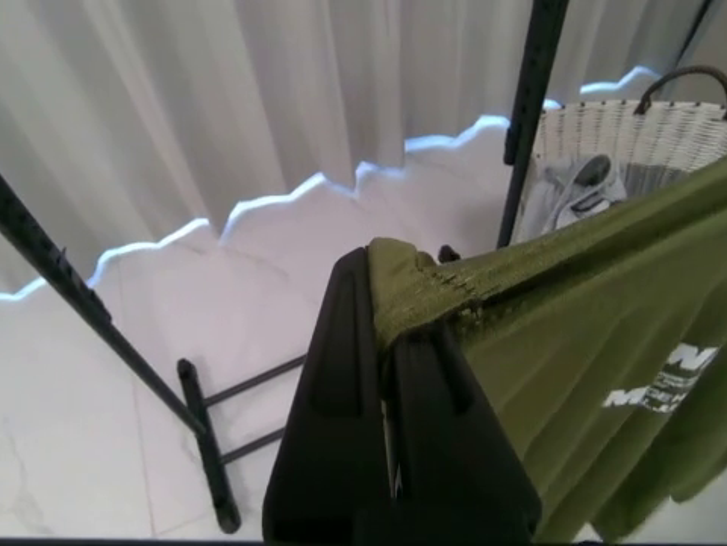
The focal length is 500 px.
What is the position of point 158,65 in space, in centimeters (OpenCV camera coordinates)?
(-46.5, -46.9, 107.6)

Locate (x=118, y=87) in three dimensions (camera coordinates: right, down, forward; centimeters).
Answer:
(-56.4, -42.9, 109.0)

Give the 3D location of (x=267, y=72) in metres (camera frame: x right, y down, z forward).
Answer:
(-0.241, -0.502, 1.210)

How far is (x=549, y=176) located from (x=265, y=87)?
77.0 centimetres

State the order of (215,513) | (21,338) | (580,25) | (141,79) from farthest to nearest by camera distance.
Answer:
(580,25)
(21,338)
(141,79)
(215,513)

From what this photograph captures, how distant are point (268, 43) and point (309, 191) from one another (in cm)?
47.5

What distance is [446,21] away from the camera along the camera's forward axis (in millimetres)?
1311

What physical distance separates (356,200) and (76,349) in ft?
2.868

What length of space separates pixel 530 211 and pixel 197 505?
2.760ft

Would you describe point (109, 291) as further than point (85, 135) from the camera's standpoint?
Yes

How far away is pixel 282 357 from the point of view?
116.1 centimetres

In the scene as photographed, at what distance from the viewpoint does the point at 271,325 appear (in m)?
1.219

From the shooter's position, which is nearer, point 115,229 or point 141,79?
point 141,79

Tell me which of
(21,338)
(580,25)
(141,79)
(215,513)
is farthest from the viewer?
(580,25)

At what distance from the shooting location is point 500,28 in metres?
1.406

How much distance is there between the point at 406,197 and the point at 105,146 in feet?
2.732

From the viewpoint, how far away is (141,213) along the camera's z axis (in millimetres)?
1340

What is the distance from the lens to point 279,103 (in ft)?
4.230

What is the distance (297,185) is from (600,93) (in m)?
1.080

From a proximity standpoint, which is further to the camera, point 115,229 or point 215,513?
point 115,229

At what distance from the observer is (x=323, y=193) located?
4.978ft

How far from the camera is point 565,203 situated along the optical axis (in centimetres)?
75.1

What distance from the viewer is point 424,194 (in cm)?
148.2
